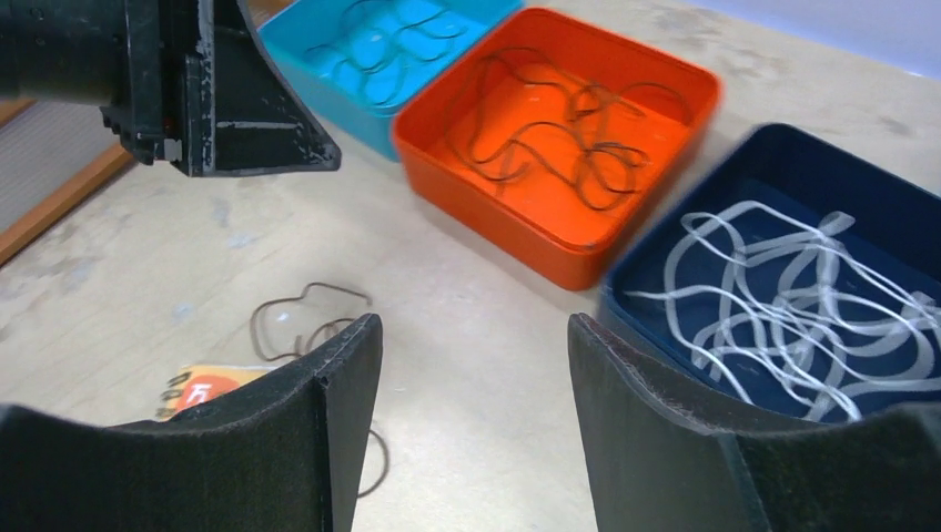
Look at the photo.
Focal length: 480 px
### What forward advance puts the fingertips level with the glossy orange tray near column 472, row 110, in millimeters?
301 mm.

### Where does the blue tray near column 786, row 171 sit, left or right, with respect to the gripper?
Right.

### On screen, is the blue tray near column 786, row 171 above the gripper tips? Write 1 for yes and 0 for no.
1.

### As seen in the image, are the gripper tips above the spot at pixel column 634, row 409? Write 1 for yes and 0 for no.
1.

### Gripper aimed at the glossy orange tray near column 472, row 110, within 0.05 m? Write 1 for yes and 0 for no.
0

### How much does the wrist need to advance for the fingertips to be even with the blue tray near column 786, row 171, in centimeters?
18.6 cm.

